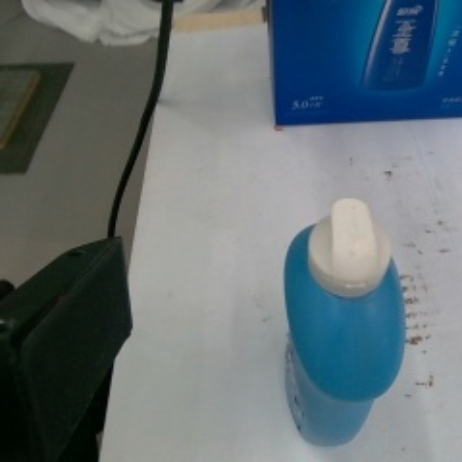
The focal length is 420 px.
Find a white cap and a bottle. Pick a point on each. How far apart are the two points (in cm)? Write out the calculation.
White cap: pixel (349, 243), depth ≈ 15.6 cm
Bottle: pixel (341, 278), depth ≈ 15.8 cm
Gap across the image ≈ 1.3 cm
Depth gap = 15.8 − 15.6 = 0.2 cm
Straight-line distance = √(gap across the image² + depth gap²) = √(1.3² + 0.2²) = 1.3 cm
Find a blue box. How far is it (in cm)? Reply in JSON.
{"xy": [380, 60], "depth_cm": 41.4}
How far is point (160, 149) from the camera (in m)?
0.466
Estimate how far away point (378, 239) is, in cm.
16.3
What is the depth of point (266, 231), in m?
0.397
